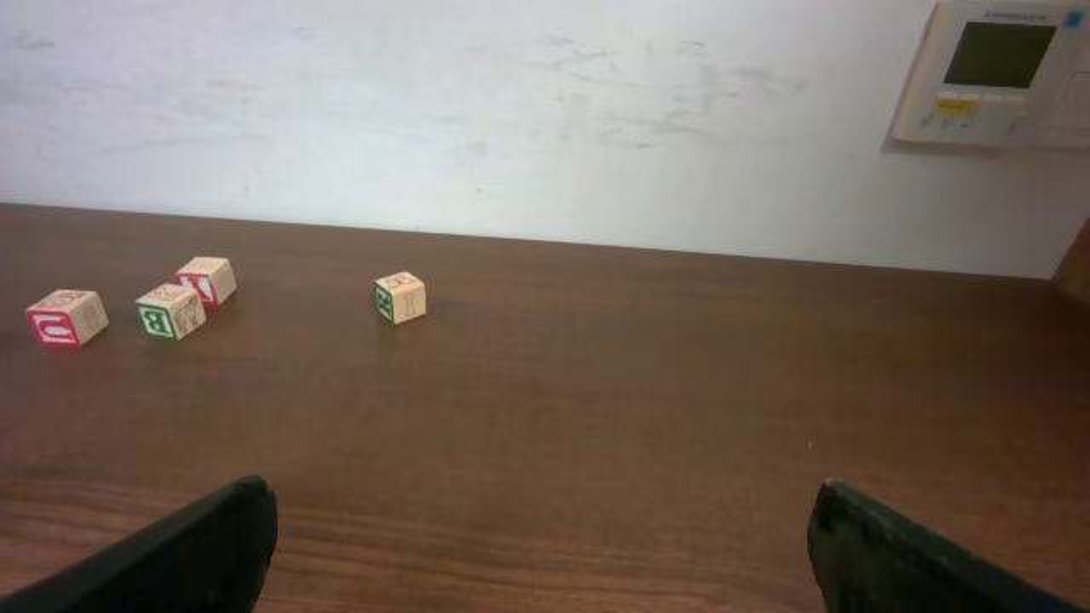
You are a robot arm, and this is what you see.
Grasp planning: width of the pale wooden block at pixel [399, 288], in cm? Roughly is fine. Write numbers in words.
Answer: Four centimetres
